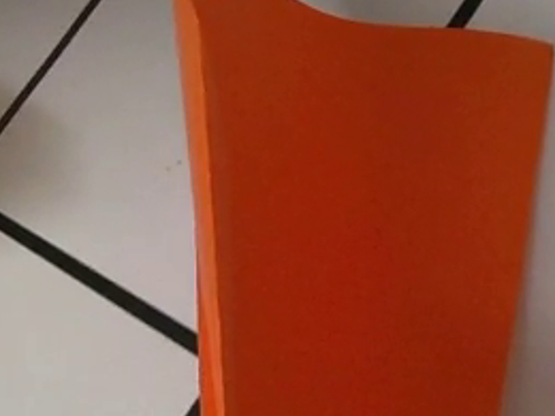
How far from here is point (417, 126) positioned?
0.535 ft

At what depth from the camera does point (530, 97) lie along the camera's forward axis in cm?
16.1

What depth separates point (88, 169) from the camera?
19.8cm

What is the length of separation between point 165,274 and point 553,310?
7.6 cm

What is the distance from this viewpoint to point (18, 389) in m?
0.173

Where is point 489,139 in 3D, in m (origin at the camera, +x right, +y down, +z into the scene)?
(0.039, -0.012, 0.158)

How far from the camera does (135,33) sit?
0.215 meters

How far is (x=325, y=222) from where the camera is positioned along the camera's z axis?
156 mm

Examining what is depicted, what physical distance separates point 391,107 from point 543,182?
0.106ft

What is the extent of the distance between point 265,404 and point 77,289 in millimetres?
61

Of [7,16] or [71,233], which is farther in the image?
[7,16]

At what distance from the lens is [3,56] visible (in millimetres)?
233

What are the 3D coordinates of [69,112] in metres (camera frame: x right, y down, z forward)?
(-0.052, -0.024, 0.210)

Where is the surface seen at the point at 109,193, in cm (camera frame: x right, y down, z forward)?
(-3.8, -0.3, 19.1)

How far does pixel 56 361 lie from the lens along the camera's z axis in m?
0.173

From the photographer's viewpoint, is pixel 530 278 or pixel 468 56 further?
pixel 468 56

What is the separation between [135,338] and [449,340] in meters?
0.063

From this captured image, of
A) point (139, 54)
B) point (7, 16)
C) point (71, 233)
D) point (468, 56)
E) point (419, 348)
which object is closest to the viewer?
point (419, 348)

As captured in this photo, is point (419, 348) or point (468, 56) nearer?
point (419, 348)

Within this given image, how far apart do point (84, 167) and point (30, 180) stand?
1.6 centimetres

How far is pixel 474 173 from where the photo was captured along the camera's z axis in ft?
0.510

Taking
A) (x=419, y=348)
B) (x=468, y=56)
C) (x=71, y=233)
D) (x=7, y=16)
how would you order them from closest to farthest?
(x=419, y=348) < (x=468, y=56) < (x=71, y=233) < (x=7, y=16)
